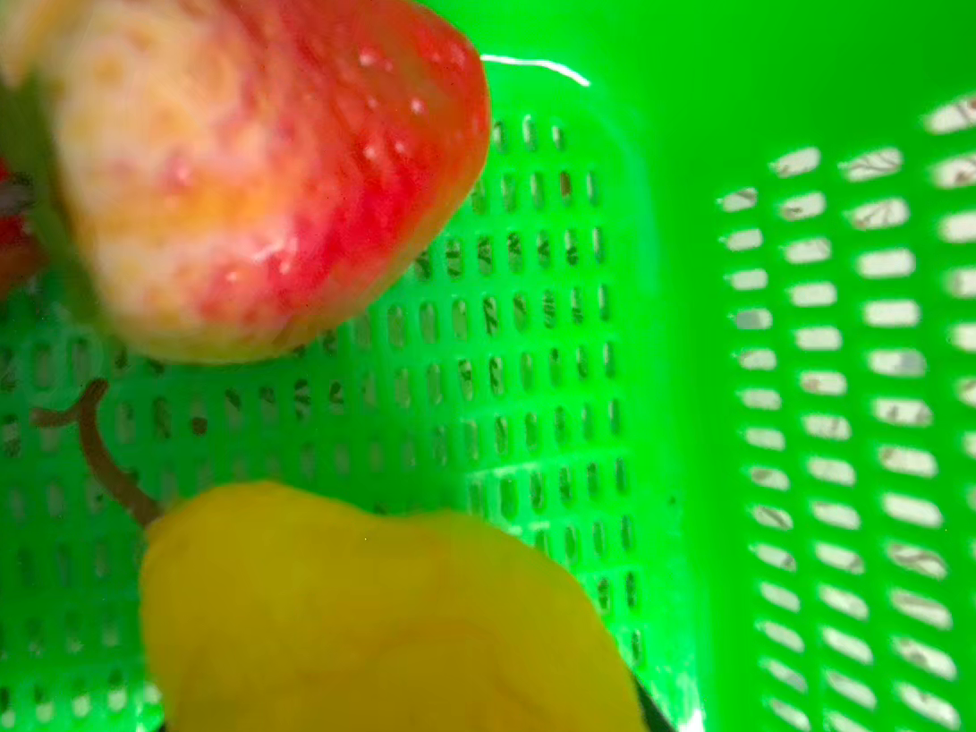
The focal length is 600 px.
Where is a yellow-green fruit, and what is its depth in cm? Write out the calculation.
Position in the image: (393, 674)
Edge pixels: (154, 671), (627, 671)
Size in the image = 627 - 154 = 473 px
True size ~ 5.1 cm
Distance = focal length * true size / size in the image = 600 * 5.1 / 473 = 6.5 cm
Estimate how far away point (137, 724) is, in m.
0.116
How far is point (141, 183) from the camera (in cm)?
6.9
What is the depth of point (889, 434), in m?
0.097
